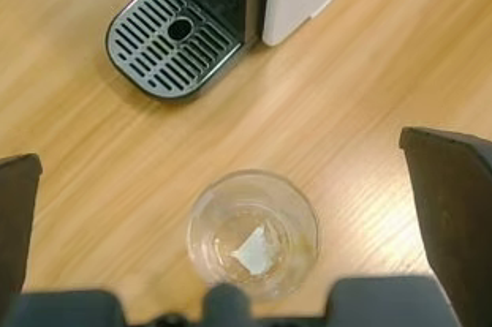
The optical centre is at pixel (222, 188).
Query: Give me the signed offset of the perforated drip grate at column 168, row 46 from the camera along each of the axes x forward, y right, z down, in centimetres.
Result: [34.0, -3.9, -10.3]
